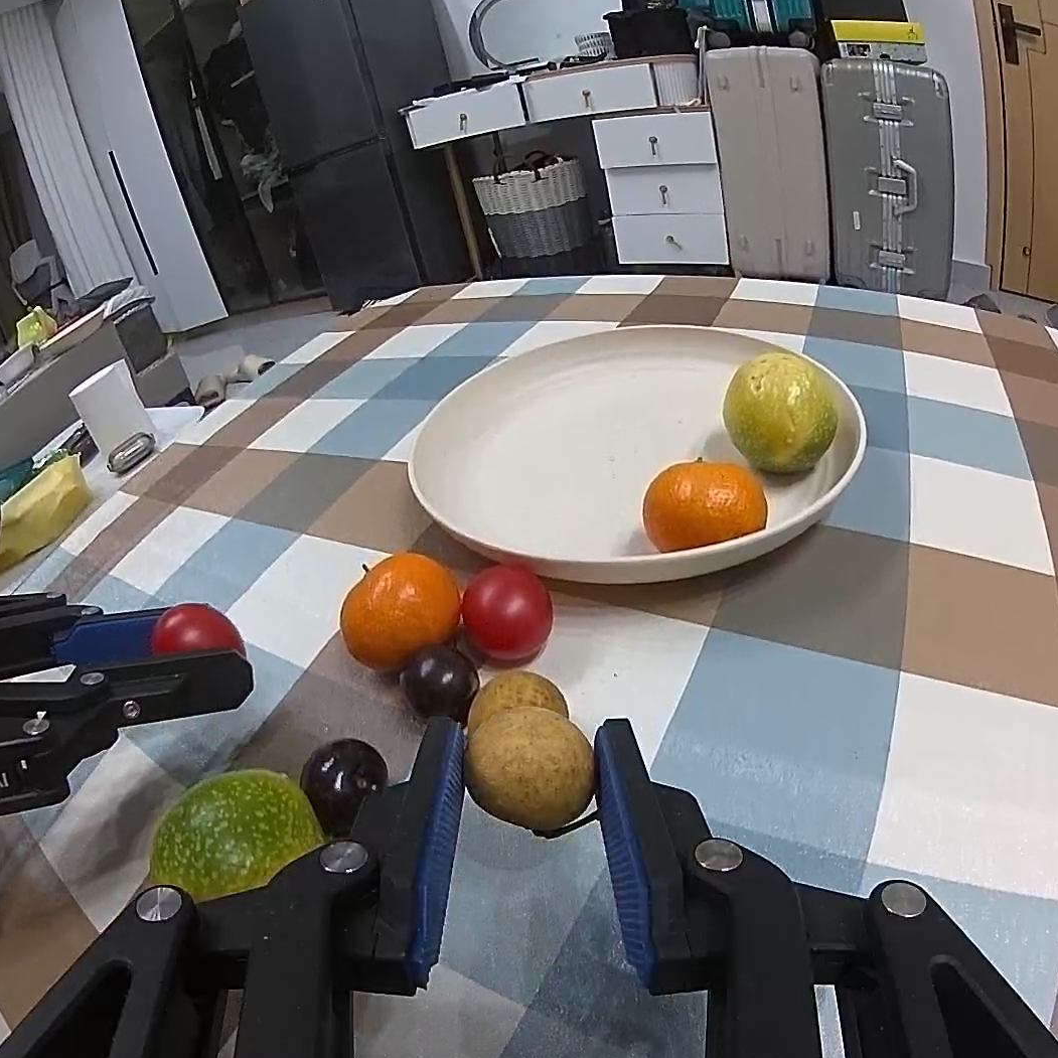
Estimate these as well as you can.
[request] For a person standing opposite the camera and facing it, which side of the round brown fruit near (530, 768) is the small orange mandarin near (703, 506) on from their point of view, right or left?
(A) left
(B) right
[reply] A
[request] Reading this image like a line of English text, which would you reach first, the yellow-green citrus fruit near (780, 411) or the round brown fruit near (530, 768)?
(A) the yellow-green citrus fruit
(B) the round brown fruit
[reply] B
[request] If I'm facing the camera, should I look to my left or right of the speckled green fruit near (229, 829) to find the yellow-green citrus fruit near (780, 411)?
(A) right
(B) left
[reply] B
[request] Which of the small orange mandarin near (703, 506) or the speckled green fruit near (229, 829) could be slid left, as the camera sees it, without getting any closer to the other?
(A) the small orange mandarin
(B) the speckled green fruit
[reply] B
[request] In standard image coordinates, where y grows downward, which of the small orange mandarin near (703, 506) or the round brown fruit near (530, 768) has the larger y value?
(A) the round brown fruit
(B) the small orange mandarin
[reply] A
